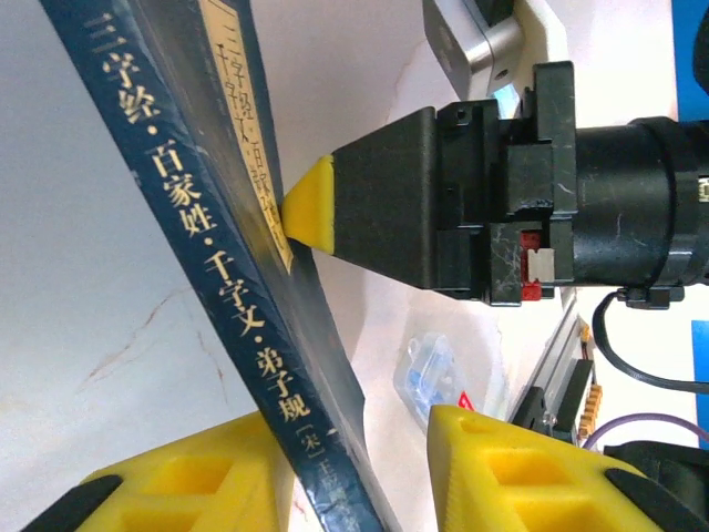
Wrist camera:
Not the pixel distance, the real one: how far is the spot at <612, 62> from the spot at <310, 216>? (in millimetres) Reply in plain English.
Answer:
The segment joining the spot at <612, 62> and the spot at <310, 216> has a length of 483 mm.
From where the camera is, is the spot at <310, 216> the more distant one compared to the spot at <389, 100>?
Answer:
no
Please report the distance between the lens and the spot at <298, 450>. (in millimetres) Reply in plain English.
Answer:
The camera is separated from the spot at <298, 450> by 65 mm.
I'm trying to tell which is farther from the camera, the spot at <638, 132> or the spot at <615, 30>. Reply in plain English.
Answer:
Between the spot at <615, 30> and the spot at <638, 132>, the one that lies farther from the camera is the spot at <615, 30>.
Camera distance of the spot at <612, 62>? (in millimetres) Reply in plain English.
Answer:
The spot at <612, 62> has a depth from the camera of 475 mm.
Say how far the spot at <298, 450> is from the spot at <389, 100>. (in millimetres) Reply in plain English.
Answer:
Measured point to point, the spot at <298, 450> and the spot at <389, 100> are 224 mm apart.
